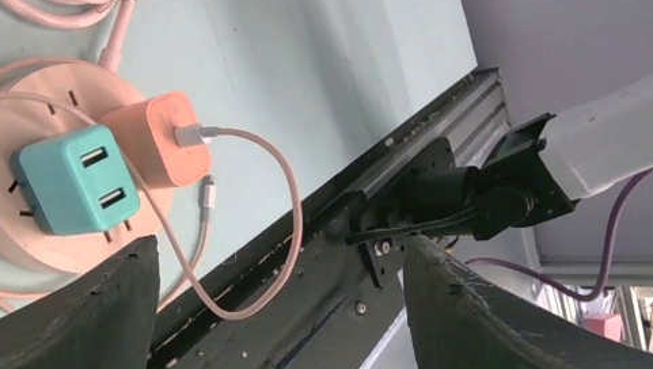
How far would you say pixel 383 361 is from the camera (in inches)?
20.12

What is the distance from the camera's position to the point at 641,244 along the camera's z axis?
0.796 meters

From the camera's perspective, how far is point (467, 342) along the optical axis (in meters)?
0.097

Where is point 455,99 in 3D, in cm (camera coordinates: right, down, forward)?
(15.0, -10.0, 69.7)

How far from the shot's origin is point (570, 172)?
1.455 feet

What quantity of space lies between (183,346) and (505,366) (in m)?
0.295

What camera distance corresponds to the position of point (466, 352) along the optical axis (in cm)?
9.8

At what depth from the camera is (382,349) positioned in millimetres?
510

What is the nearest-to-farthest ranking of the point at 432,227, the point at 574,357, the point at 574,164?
1. the point at 574,357
2. the point at 574,164
3. the point at 432,227

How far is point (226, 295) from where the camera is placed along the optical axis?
1.239 feet

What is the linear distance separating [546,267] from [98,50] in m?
0.739

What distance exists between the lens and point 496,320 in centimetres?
9.2

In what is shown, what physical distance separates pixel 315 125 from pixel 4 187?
265 millimetres

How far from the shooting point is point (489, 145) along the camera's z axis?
0.750m

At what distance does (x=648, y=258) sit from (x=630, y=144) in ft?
1.504

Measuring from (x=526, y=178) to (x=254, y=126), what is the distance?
0.213 metres

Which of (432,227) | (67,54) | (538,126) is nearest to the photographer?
(67,54)

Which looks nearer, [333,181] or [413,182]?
[333,181]

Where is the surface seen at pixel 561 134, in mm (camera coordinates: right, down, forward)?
(171, -36, 438)

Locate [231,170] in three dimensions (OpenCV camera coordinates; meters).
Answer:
(-0.064, -0.010, 0.388)

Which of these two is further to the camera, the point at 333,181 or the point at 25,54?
the point at 333,181

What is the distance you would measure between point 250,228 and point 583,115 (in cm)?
25.6
